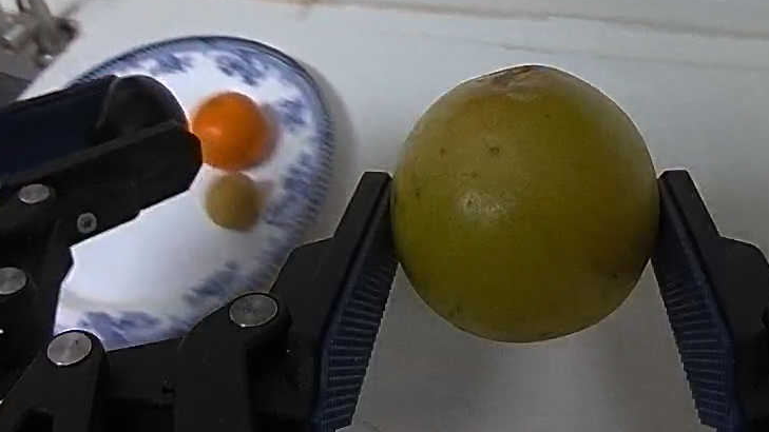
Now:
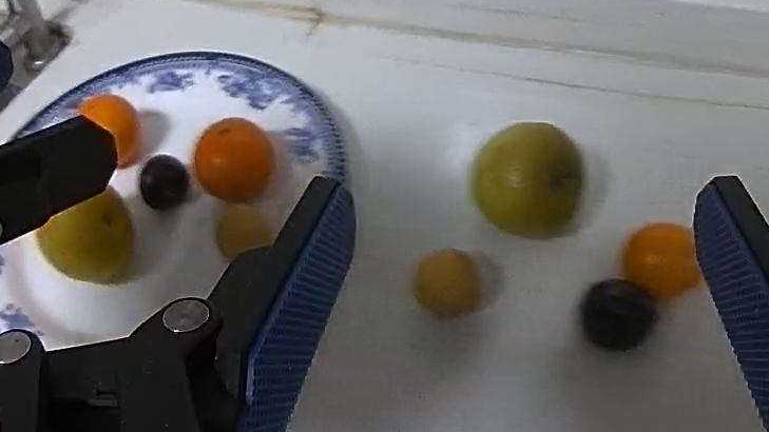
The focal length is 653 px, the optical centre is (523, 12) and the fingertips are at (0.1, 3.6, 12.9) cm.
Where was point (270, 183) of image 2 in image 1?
[264, 152]
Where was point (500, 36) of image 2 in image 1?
[481, 7]
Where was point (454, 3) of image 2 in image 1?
out of view
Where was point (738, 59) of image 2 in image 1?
[713, 22]
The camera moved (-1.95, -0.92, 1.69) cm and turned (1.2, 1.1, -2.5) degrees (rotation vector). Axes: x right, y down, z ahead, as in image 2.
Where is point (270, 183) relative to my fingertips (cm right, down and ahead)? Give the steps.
Match in image 1: (264, 152)
Lens distortion: significant, but it mostly cancels in the depth
Corrected for the turn = (264, 152) rotated by (-1.2, -1.1, 2.5) degrees = (242, 156)
Disparity in x = 242 − 270 = -28 px
Pixels from centre = 242 − 523 = -281 px
Depth = (focal length × move right − pixels from centre × move ahead) / disparity = (653 × (-1.95) − (-281) × 1.69) / (-28) = (-1273.35 − (-474.89)) / (-28) = -798.46 / (-28) = 28.5 cm
Right of the camera ≈ -11.9 cm
Down from the camera ≈ 8.1 cm
From the fingertips = (right, down, depth) − fingertips = (-11.9, 8.1, 28.5) − (0.1, 3.6, 12.9) = (-12.0, 4.5, 15.6) cm
Between the fingers? no
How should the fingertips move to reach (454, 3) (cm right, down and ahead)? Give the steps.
Match in image 1: out of view, so can't triangulate
Depth ≈ 37.7 cm
Right of the camera = (x − centre x) × depth / focal length = (454 − 523) × 37.7 / 653 = -4.0 cm
Down from the camera = (y − centre y) × depth / focal length = (3 − 12) × 37.7 / 653 = -0.5 cm
From the fingertips = (right, down, depth) − fingertips = (-4.0, -0.5, 37.7) − (0.1, 3.6, 12.9) = (-4.1, -4.1, 24.8) cm
Between the fingers? no
